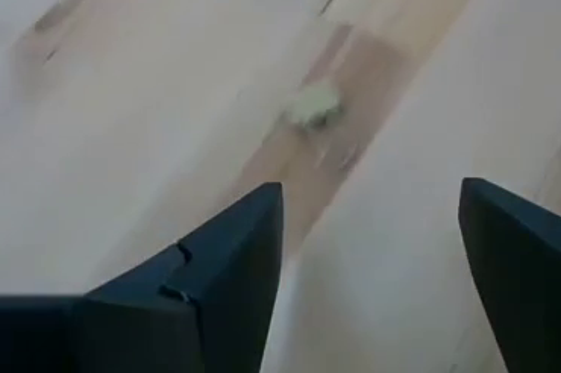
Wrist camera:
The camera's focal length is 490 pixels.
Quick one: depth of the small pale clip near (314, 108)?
14.4 cm
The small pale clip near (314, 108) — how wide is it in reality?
1.8 cm
